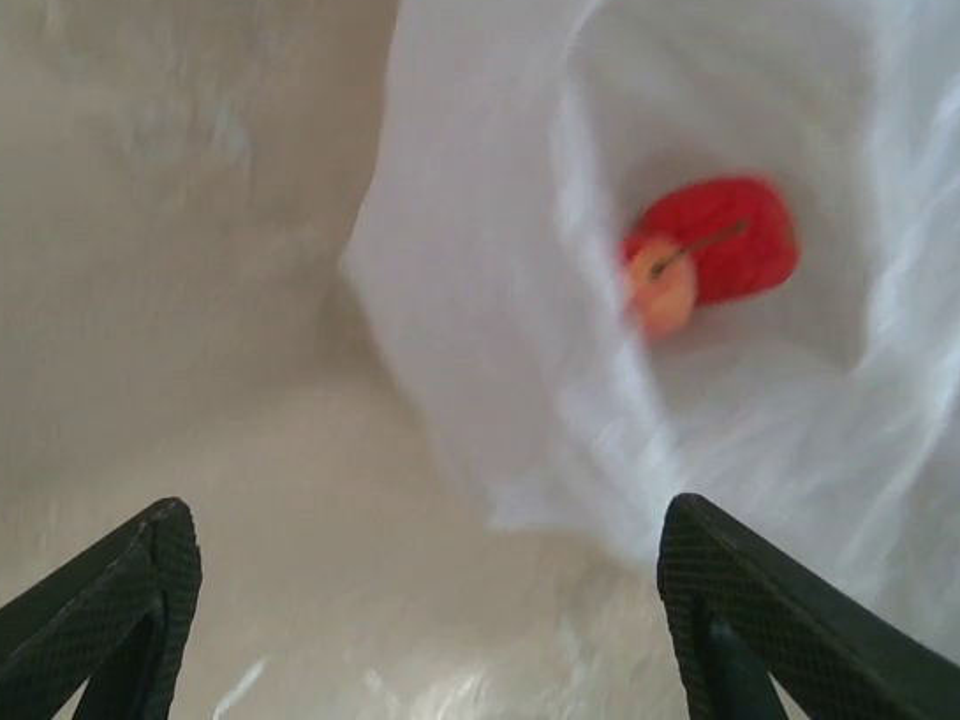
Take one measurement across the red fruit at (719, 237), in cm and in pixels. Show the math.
Actual span ~ 4.7 cm
Edges: (699, 184), (741, 296)
Span in the image = sqrt((741 - 699)**2 + (296 - 184)**2) = 120 px
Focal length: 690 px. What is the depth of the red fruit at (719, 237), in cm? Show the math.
Distance = focal length * actual span / span in the image = 690 * 4.7 / 120 = 27.0 cm
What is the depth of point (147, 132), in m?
0.216
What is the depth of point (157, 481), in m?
0.190
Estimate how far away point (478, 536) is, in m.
0.237
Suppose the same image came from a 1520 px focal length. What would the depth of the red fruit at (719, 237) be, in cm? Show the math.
Distance = focal length * actual span / span in the image = 1520 * 4.7 / 120 = 59.5 cm
